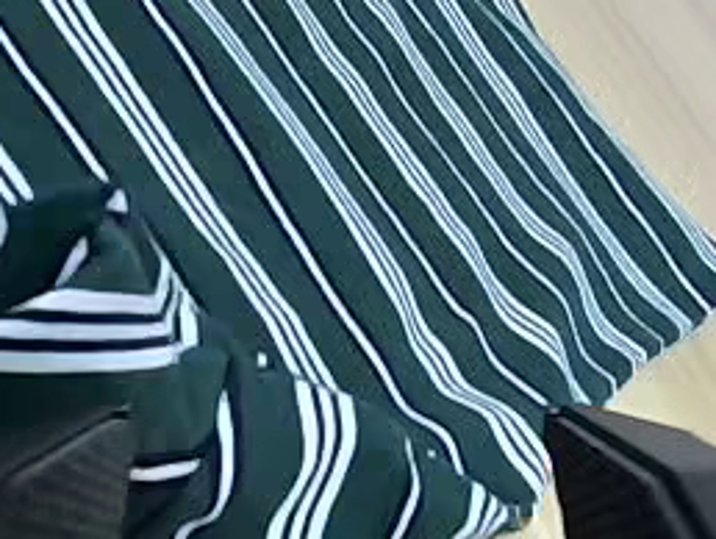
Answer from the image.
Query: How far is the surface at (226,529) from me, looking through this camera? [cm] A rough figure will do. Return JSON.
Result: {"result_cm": 13}
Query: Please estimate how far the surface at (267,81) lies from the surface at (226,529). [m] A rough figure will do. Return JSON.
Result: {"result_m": 0.11}
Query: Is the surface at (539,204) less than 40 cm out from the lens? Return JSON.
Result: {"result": true}
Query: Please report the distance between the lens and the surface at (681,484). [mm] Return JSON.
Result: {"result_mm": 70}
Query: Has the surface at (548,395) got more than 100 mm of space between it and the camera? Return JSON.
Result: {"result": true}
